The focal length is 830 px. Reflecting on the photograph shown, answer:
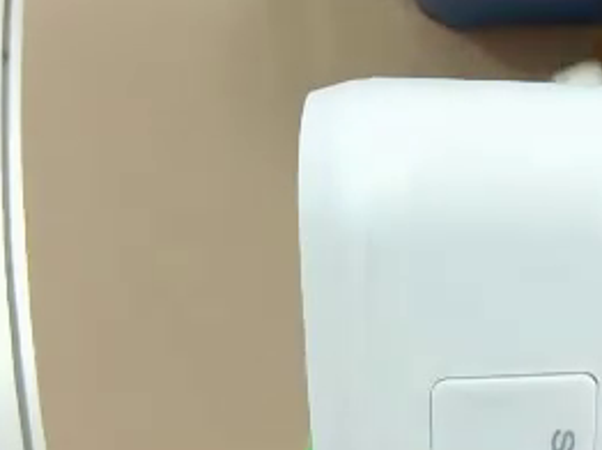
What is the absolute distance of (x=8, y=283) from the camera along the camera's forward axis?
22.53 inches

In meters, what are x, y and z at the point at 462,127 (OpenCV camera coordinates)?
(0.018, -0.011, 0.093)

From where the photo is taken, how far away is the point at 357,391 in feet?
0.318

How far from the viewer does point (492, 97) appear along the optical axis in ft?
0.315

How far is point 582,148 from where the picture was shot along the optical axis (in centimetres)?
9.1

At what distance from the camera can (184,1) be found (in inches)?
19.08

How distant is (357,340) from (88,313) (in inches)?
14.33

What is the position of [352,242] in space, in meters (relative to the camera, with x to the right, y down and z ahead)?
(0.006, 0.002, 0.093)

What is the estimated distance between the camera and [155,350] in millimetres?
435

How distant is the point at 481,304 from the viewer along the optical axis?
0.093m

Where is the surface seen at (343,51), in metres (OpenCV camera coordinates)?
(0.023, -0.102, 0.485)

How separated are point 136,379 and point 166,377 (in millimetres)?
16

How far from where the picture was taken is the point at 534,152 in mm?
91

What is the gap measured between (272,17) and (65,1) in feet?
0.414

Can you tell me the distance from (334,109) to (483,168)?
0.019m

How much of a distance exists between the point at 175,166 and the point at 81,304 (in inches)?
3.59

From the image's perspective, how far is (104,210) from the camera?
451 mm
